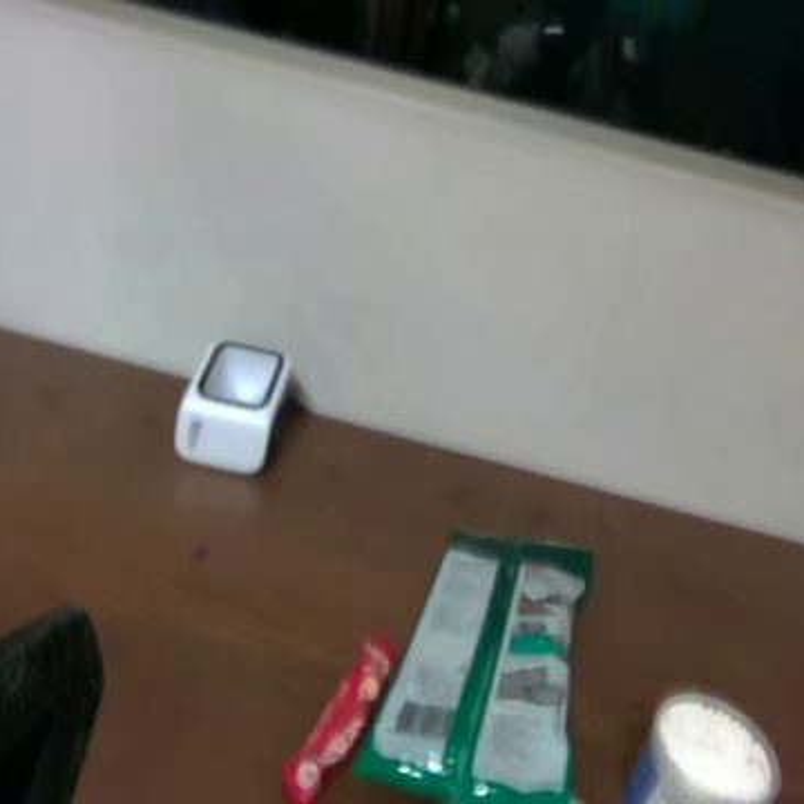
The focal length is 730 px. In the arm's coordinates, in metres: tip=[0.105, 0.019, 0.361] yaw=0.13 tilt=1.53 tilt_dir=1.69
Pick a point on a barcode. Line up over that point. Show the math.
Barcode: at (427, 722)
Going straight down, the gripper lands: below the image
Error right in the image ~ 0.051 m
Error up in the image ~ 0.267 m
Image right, in the arm's axes = (cos(yaw), sin(yaw)) = (cos(0.13), sin(0.13)) = (0.992, 0.130)
Image up, in the arm's axes = (-sin(yaw), cos(yaw)) = (-0.130, 0.992)
Move = error right * image right + error up * image up = 0.051 * (0.992, 0.130) + 0.267 * (-0.130, 0.992) = (0.016, 0.271) m
New position = tip + move = (0.105, 0.019) + (0.016, 0.271) = (0.121, 0.290) m
Length of the move = sqrt(0.016**2 + 0.271**2) = 0.271 m
Already lined up (within 0.02 m)? 0.271 >= 0.02, so no
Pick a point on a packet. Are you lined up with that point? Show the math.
Packet: at (467, 744)
Going straight down, the gripper lands: below the image
Error right in the image ~ 0.078 m
Error up in the image ~ 0.250 m
Image right, in the arm's axes = (cos(yaw), sin(yaw)) = (cos(0.13), sin(0.13)) = (0.992, 0.130)
Image up, in the arm's axes = (-sin(yaw), cos(yaw)) = (-0.130, 0.992)
Move = error right * image right + error up * image up = 0.078 * (0.992, 0.130) + 0.250 * (-0.130, 0.992) = (0.045, 0.258) m
New position = tip + move = (0.105, 0.019) + (0.045, 0.258) = (0.150, 0.277) m
Length of the move = sqrt(0.045**2 + 0.258**2) = 0.262 m
Lined up (within 0.02 m)? 0.262 >= 0.02, so no
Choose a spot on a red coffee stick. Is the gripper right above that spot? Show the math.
Red coffee stick: at (333, 738)
Going straight down, the gripper lands: below the image
Error right in the image ~ -0.010 m
Error up in the image ~ 0.256 m
Image right, in the arm's axes = (cos(yaw), sin(yaw)) = (cos(0.13), sin(0.13)) = (0.992, 0.130)
Image up, in the arm's axes = (-sin(yaw), cos(yaw)) = (-0.130, 0.992)
Move = error right * image right + error up * image up = -0.010 * (0.992, 0.130) + 0.256 * (-0.130, 0.992) = (-0.043, 0.253) m
New position = tip + move = (0.105, 0.019) + (-0.043, 0.253) = (0.062, 0.272) m
Length of the move = sqrt((-0.043)**2 + 0.253**2) = 0.257 m
Lined up (within 0.02 m)? 0.257 >= 0.02, so no
